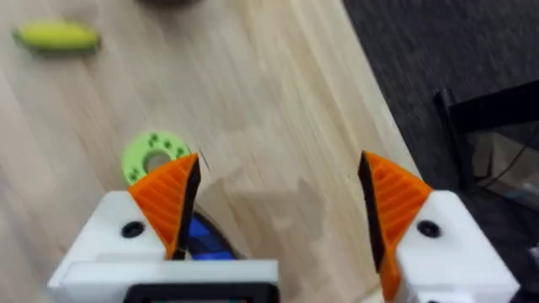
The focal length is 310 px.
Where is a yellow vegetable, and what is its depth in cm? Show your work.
Position in the image: (53, 36)
Endpoints: (56, 21), (56, 50)
Apparent size = 50 - 21 = 29 px
Actual size ≈ 3.6 cm
Depth = focal length × actual size / apparent size = 310 × 3.6 / 29 = 38.5 cm
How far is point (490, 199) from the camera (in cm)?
159.8
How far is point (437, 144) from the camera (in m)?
1.586
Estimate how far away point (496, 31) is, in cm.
176.6
